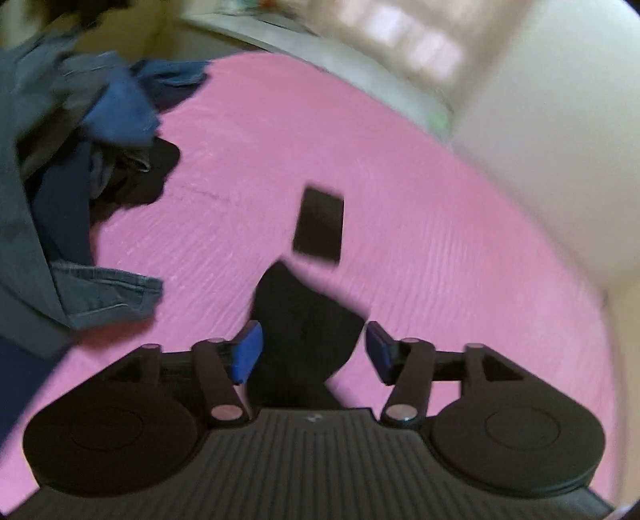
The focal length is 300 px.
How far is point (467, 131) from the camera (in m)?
0.869
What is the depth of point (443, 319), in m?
0.442
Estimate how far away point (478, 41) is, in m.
1.068
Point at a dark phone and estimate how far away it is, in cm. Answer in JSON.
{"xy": [320, 225], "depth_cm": 46.5}
